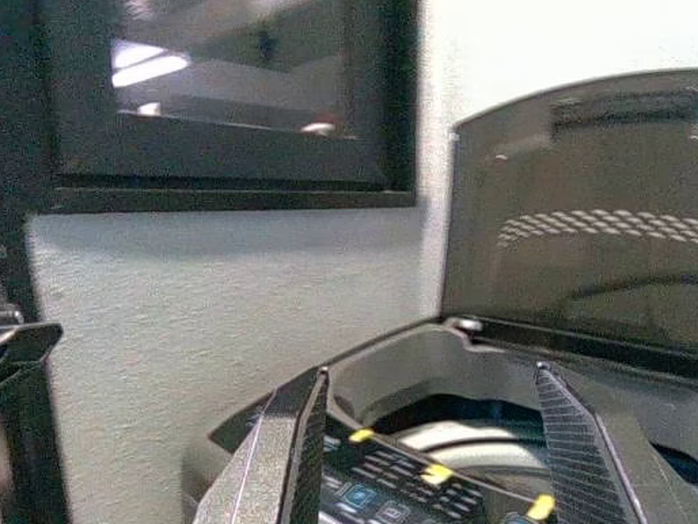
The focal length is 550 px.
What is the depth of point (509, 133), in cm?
63.1
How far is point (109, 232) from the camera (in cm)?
55.1
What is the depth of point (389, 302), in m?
0.88
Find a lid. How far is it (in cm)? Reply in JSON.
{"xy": [634, 208], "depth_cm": 56.3}
